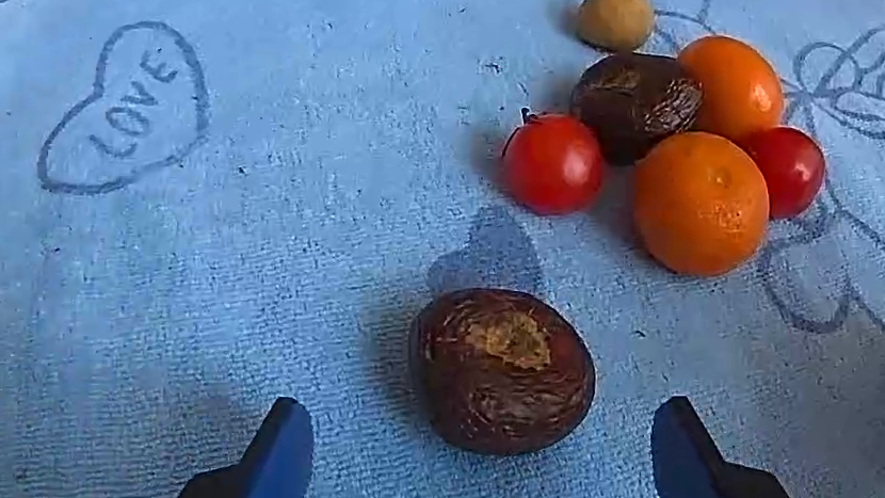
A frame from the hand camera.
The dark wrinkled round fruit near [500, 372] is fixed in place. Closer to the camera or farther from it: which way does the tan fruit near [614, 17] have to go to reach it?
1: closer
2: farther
1: closer
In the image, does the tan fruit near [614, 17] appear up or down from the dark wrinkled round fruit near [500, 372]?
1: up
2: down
1: up
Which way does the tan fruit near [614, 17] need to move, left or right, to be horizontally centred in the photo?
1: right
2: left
2: left
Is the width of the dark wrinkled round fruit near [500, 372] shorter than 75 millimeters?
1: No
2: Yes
2: Yes
